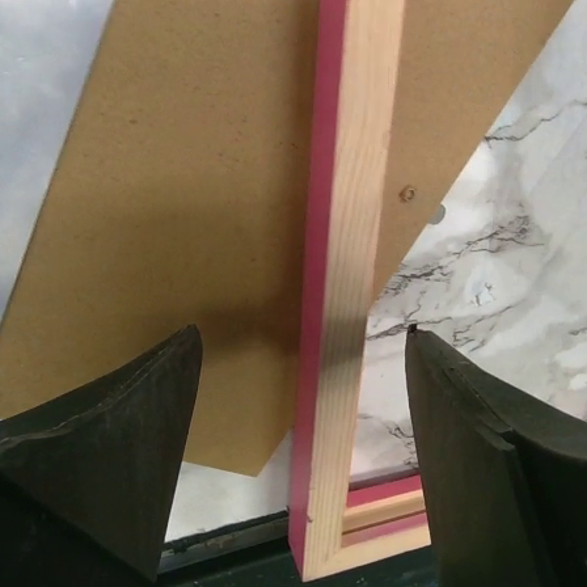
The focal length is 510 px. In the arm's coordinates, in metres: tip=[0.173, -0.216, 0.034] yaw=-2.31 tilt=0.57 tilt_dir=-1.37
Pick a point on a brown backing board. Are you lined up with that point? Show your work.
Brown backing board: at (172, 223)
Going straight down, the gripper lands at: (286, 312)
Error right in the picture ≈ -0.032 m
Error up in the picture ≈ 0.033 m
Picture right, in the arm's axes = (cos(yaw), sin(yaw)) = (cos(-2.31), sin(-2.31)) = (-0.674, -0.739)
Picture up, in the arm's axes = (-sin(yaw), cos(yaw)) = (0.739, -0.674)
Move = error right × picture right + error up × picture up = -0.032 × (-0.674, -0.739) + 0.033 × (0.739, -0.674) = (0.046, 0.001) m
New position = tip + move = (0.173, -0.216) + (0.046, 0.001) = (0.219, -0.215) m
Distance to move = √(0.046² + 0.001²) = 0.046 m
Lined up (within 0.02 m)? 0.046 ≥ 0.02, so no
